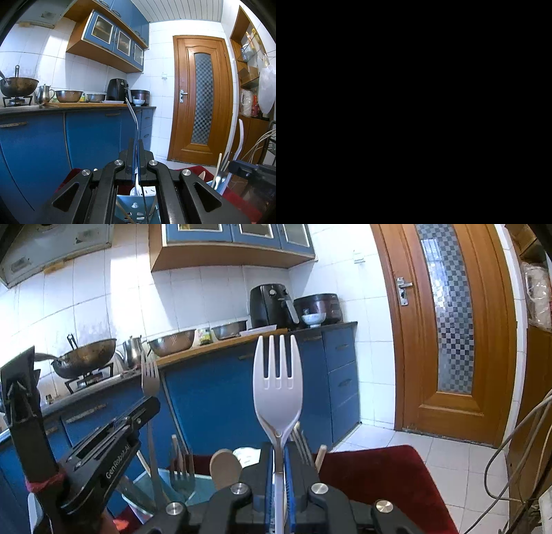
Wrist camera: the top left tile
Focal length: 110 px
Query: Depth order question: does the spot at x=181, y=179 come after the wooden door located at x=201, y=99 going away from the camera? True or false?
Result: false
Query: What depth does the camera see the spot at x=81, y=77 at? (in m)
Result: Roughly 0.980 m from the viewpoint.
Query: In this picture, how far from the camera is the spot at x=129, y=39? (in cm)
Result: Roughly 113.0 cm.
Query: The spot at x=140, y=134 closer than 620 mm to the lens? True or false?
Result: false
